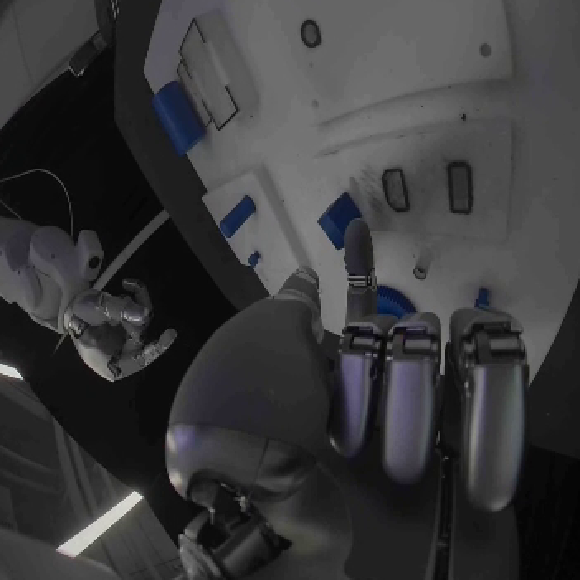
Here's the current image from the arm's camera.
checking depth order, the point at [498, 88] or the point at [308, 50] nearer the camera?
The nearer one is the point at [498, 88].
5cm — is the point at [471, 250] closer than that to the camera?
no
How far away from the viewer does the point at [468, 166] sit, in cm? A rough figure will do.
The depth is 8cm.
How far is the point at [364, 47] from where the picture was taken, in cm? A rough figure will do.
About 8cm.
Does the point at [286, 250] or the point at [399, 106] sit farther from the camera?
The point at [286, 250] is the farther one.
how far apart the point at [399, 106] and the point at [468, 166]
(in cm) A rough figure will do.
I get 4cm.
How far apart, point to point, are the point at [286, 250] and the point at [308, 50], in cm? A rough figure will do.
roughly 16cm
